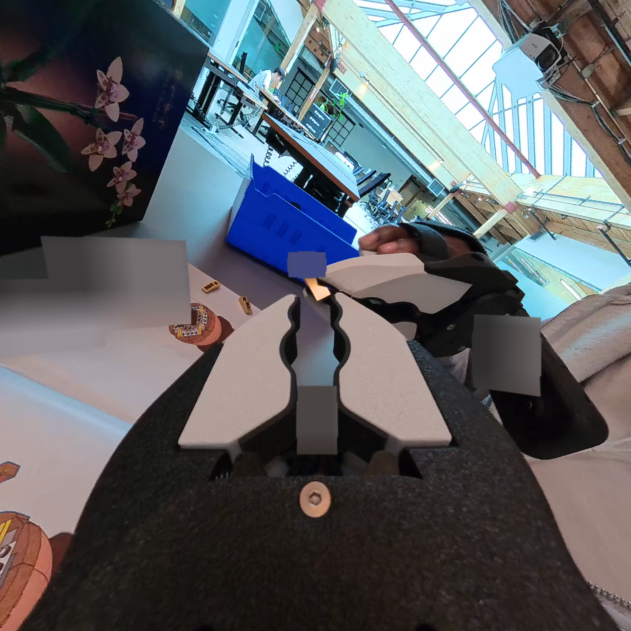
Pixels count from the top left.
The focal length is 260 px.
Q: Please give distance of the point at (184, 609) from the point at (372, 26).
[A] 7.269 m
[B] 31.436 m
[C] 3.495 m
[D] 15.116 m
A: [A] 7.269 m
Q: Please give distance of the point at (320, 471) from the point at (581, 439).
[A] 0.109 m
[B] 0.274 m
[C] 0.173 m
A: [C] 0.173 m
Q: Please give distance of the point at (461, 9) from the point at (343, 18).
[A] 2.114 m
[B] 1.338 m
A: [A] 2.114 m
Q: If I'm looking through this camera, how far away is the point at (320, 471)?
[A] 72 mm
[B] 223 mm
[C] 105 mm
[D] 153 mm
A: [B] 223 mm
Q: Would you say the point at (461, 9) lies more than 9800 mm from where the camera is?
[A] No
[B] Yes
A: [A] No
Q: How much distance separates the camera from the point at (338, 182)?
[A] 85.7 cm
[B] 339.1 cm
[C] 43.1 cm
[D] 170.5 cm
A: [D] 170.5 cm
